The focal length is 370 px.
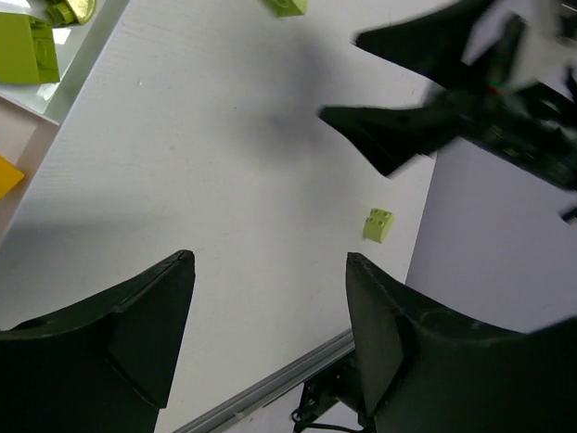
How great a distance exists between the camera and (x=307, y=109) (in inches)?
15.63

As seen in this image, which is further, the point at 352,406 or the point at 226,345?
the point at 352,406

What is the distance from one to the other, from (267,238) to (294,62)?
18.7cm

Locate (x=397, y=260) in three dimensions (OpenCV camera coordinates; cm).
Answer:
(21.5, 8.6, 72.2)

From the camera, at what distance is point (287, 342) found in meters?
0.506

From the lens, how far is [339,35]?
401 millimetres

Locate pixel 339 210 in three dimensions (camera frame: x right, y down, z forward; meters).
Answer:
(0.070, -0.008, 0.505)

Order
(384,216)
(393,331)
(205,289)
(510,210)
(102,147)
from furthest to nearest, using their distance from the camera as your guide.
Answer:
1. (510,210)
2. (384,216)
3. (205,289)
4. (102,147)
5. (393,331)

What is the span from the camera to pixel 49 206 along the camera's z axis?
23.6cm

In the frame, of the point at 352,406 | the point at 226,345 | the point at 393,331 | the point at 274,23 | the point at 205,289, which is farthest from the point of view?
the point at 352,406

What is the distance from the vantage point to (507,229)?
2.307 ft

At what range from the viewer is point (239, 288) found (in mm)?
400

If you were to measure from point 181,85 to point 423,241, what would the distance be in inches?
26.32

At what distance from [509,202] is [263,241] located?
53.7 centimetres

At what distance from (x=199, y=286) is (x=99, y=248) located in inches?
4.36

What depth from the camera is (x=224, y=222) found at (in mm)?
354

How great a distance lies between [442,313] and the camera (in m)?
0.083

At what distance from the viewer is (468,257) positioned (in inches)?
29.64

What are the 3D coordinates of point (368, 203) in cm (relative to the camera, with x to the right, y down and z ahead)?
(12.3, -2.0, 56.3)

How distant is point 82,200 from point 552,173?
0.342 metres

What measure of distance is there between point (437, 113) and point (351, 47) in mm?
228

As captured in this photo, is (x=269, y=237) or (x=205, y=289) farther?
(x=269, y=237)

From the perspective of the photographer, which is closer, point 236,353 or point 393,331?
point 393,331
